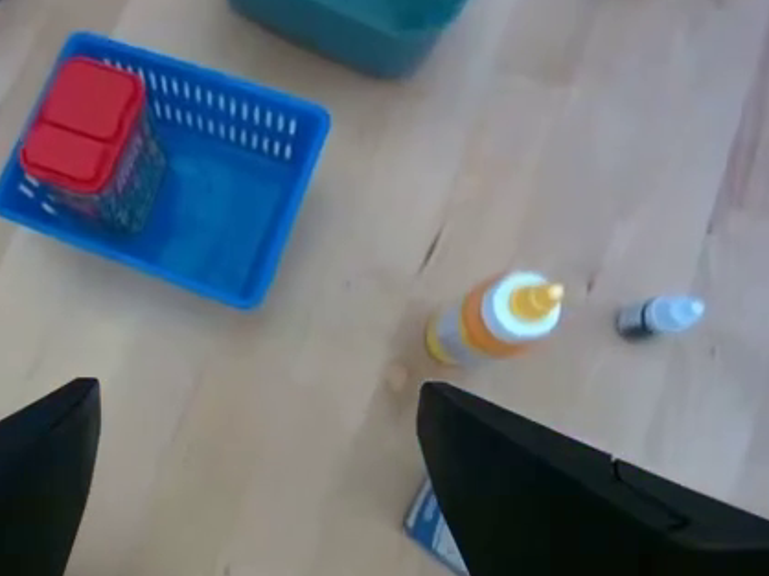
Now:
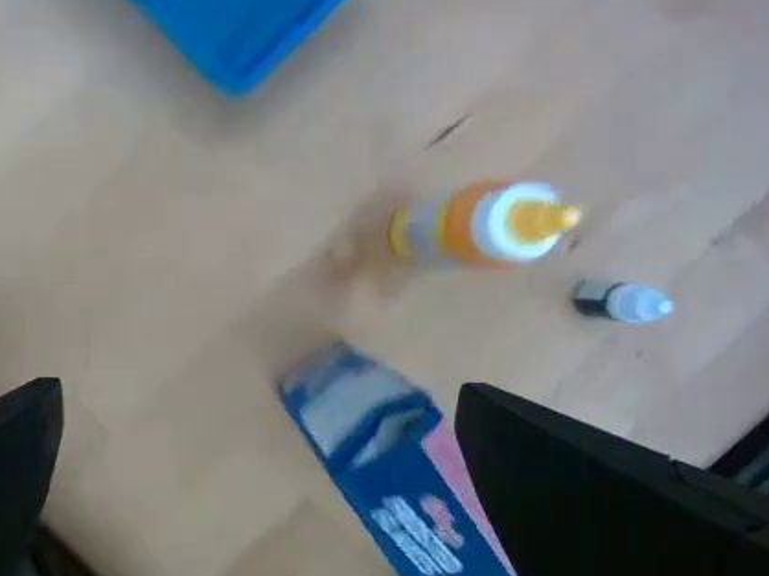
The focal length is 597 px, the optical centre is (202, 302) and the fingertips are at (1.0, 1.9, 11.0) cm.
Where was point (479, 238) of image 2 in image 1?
[497, 332]
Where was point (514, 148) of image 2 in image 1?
[494, 235]
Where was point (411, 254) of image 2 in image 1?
[454, 360]
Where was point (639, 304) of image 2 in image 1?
[674, 313]
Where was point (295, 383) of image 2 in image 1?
[415, 515]
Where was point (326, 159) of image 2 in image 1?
[346, 314]
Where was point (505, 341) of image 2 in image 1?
[581, 393]
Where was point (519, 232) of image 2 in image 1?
[526, 315]
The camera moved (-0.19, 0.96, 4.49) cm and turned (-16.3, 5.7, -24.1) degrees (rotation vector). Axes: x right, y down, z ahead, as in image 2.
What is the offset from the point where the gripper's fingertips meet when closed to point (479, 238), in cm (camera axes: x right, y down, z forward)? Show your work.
Match in image 1: (497, 332)
Lens distortion: small
Corrected for the turn = (497, 332) rotated by (16.3, -5.7, 24.1) degrees = (426, 270)
Shift in x = 426 - 479 = -53 px
Pixels from centre = 426 - 202 = 224 px
Depth = (focal length × move right - pixels from centre × move ahead) / shift = (597 × (-0.19) - 224 × 4.49) / (-53) = (-113.43 - 1005.76) / (-53) = -1119.19 / (-53) = 21.1 cm
Right of the camera = (x - centre x) × depth / focal length = (479 - 202) × 21.1 / 597 = 9.8 cm
Down from the camera = (y - centre y) × depth / focal length = (238 - 302) × 21.1 / 597 = -2.3 cm
Offset = (right, down, depth) - fingertips = (9.8, -2.3, 21.1) - (1.0, 1.9, 11.0) = (8.8, -4.2, 10.1) cm
If I closed now, would that point be between the fingertips? no
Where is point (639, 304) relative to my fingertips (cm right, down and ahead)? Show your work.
Match in image 1: (674, 313)
Lens distortion: small
Corrected for the turn = (674, 313) rotated by (16.3, -5.7, 24.1) degrees = (574, 319)
Shift in x = 574 - 639 = -65 px
Pixels from centre = 574 - 202 = 372 px
Depth = (focal length × move right - pixels from centre × move ahead) / shift = (597 × (-0.19) - 372 × 4.49) / (-65) = (-113.43 - 1670.28) / (-65) = -1783.71 / (-65) = 27.4 cm
Right of the camera ≈ 20.3 cm
Down from the camera ≈ 0.1 cm
Offset = (right, down, depth) - fingertips = (20.3, 0.1, 27.4) - (1.0, 1.9, 11.0) = (19.3, -1.8, 16.4) cm
If I closed now, would that point be between the fingertips? no
